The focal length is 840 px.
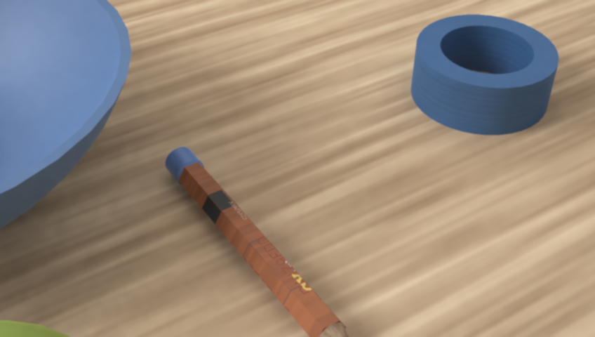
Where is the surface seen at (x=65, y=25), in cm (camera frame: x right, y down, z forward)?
(-7.7, -4.7, 27.7)

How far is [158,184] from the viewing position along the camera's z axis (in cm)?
25.9

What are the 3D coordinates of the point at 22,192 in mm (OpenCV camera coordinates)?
(-66, 6, 201)

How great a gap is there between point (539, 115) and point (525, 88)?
1.9 centimetres

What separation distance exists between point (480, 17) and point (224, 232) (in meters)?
0.133

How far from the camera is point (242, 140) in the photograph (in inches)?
10.89

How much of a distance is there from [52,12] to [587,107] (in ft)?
0.616

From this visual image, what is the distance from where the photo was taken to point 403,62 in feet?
1.037

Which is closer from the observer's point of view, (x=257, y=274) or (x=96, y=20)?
(x=257, y=274)

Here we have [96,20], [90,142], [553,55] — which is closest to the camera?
[90,142]

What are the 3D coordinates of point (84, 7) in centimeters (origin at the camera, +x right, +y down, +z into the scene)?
(-6.9, -5.2, 27.0)

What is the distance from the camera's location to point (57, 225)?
24.3cm

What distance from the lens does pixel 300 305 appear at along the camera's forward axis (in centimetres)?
21.1

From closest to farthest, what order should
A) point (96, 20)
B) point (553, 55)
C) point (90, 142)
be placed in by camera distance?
1. point (90, 142)
2. point (96, 20)
3. point (553, 55)

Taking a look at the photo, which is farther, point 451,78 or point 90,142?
point 451,78

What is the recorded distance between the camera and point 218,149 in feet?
0.894

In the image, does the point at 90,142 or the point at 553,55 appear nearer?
the point at 90,142

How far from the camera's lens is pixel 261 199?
254 millimetres

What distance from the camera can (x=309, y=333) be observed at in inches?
8.17

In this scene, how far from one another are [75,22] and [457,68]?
0.416 ft

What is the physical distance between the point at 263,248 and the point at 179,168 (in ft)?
0.143

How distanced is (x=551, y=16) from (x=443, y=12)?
0.145 feet

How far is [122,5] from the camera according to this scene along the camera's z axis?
346 mm
